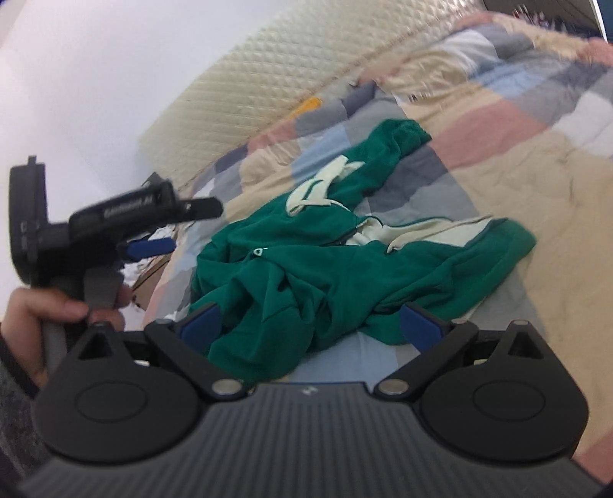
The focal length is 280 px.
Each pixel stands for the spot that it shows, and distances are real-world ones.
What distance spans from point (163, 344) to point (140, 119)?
1518mm

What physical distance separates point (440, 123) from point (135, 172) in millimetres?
1501

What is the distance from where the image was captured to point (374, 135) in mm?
579

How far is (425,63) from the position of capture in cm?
66.5

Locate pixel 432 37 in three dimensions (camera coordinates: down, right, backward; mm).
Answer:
(-847, 516, -910)

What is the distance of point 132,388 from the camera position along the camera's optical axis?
0.048 m

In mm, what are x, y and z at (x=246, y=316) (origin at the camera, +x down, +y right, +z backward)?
(118, -95, -398)

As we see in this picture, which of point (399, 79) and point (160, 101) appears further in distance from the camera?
point (160, 101)

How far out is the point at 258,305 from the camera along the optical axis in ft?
1.283

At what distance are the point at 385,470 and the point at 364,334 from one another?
0.310 m

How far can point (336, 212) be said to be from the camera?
48.0cm

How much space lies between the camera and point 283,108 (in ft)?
3.675

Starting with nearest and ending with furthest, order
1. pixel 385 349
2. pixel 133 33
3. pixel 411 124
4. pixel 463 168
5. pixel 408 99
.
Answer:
1. pixel 385 349
2. pixel 463 168
3. pixel 411 124
4. pixel 408 99
5. pixel 133 33

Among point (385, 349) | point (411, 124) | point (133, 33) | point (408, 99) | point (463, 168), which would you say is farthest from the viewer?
point (133, 33)

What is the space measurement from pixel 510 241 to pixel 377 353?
0.205m

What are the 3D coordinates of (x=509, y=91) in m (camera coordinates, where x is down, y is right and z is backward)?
(-0.350, 0.481, -0.497)

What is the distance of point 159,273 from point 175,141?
2.070 feet

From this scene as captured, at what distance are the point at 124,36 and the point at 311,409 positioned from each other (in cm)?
160.2

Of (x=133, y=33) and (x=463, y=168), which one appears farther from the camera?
(x=133, y=33)

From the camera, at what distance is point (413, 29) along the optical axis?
0.910m

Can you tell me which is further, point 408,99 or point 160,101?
point 160,101

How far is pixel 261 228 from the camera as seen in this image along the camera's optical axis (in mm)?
545

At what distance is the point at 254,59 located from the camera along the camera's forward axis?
3.304ft
